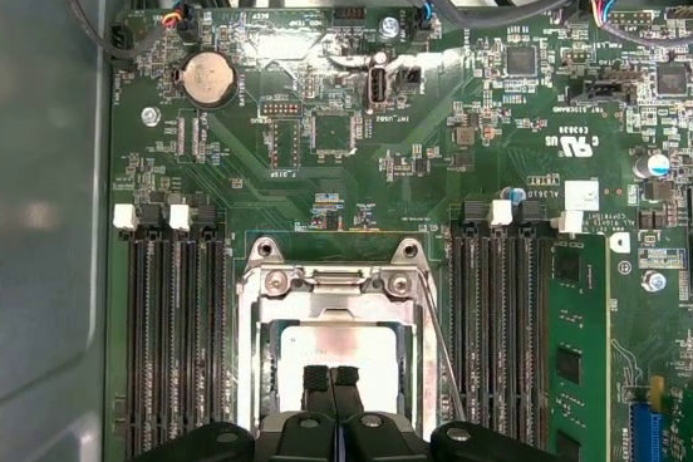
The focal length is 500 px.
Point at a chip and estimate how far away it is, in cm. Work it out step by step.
Pixel: (673, 74)
Edges: (672, 63), (672, 96)
Apparent size = 96 - 63 = 33 px
Real size ≈ 1.3 cm
Depth = focal length × real size / apparent size = 500 × 1.3 / 33 = 19.7 cm
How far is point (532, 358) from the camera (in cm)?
18.6
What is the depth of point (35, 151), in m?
0.15
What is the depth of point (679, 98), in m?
0.19
